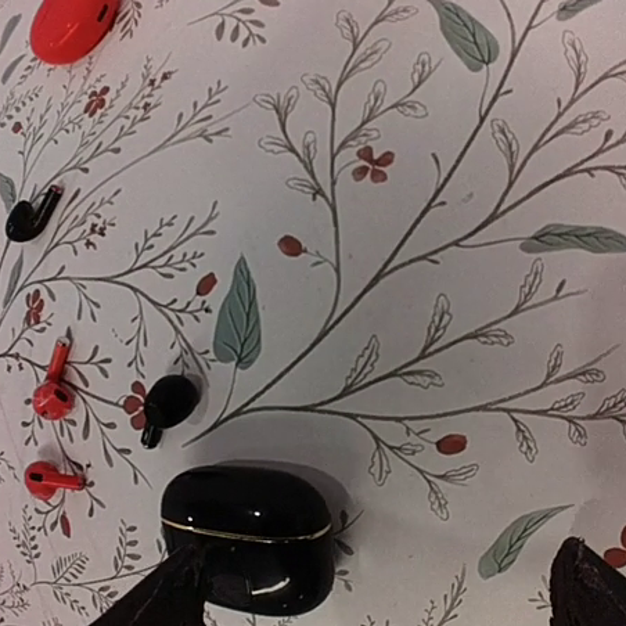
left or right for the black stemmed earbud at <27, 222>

left

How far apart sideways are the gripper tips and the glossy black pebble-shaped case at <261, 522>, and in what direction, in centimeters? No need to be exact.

3 centimeters left

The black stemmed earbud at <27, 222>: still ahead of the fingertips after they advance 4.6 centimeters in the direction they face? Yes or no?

yes

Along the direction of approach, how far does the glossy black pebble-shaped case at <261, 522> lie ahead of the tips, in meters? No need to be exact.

0.02 meters

